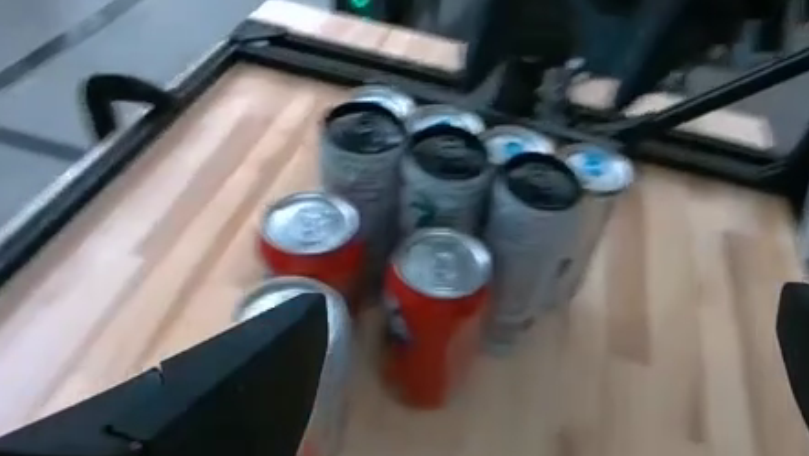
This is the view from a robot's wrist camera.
**Question:** Is the silver can at pixel (445, 163) less than 0.4 metres away from the gripper tips or not? Reply YES or NO.
**Answer:** YES

**Question:** camera to the red can at pixel (440, 264) distance pls
**Answer:** around 0.354 metres

**Question:** Does the red can at pixel (440, 264) appear on the right-hand side relative to the gripper? Reply YES or NO.
**Answer:** NO

